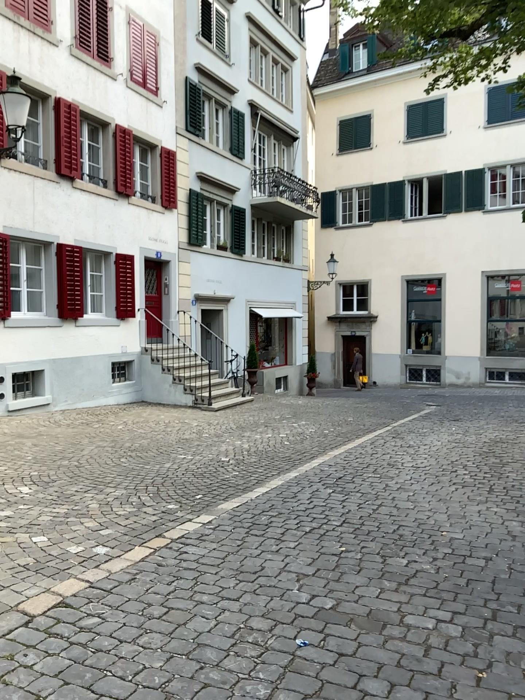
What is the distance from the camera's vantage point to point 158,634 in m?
2.74

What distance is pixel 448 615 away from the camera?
9.61 ft

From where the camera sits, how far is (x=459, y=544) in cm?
394

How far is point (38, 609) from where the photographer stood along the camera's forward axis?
2.95 meters

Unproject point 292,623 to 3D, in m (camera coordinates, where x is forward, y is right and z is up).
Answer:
(2.84, 0.14, -1.34)

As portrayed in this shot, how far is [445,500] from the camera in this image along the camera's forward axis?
16.2 ft

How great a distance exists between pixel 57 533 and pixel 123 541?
1.59 ft

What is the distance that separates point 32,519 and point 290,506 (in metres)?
1.98

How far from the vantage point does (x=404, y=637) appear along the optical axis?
2717 mm

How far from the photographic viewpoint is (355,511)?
15.3 feet

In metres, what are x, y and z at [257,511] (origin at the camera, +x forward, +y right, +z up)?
(4.66, -0.05, -1.31)

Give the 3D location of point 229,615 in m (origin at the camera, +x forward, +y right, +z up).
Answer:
(2.92, -0.17, -1.34)

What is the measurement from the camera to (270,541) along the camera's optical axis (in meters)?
3.98

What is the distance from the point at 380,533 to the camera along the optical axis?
13.6 feet
